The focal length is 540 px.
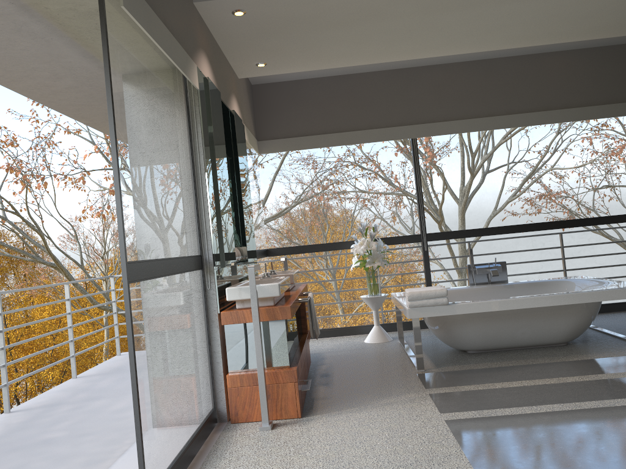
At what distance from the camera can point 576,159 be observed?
7910 millimetres

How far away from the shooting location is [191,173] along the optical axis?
5.17m

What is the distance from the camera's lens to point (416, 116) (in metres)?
6.21

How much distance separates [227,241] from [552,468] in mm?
2437

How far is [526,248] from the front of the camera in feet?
25.1

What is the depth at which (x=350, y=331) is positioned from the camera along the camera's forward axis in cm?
621

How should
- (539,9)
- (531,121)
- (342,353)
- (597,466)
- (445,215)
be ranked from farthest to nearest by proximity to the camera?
(445,215), (531,121), (342,353), (539,9), (597,466)

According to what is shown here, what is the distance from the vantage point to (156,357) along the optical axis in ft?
14.7

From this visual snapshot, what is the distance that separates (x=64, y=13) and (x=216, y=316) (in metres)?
1.92

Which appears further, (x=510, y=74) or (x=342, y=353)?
(x=510, y=74)

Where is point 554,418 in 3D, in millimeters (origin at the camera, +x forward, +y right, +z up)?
(2976, 1324, -1042)

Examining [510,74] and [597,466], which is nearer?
[597,466]

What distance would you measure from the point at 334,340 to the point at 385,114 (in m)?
2.63

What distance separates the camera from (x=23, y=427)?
3.79 metres

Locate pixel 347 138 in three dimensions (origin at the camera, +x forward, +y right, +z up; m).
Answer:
(6.22, 0.40, 1.04)

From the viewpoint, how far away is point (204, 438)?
3.14 m

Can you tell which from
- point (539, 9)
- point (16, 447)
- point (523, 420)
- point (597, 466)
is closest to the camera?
point (597, 466)

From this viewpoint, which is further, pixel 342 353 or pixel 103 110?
pixel 342 353

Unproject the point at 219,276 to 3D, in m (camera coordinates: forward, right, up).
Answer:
(3.60, -0.62, -0.32)

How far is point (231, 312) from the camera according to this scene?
11.3 ft

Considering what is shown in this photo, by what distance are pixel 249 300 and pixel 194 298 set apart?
1237 mm

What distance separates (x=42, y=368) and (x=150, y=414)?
1091 mm

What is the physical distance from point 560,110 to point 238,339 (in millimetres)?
4673
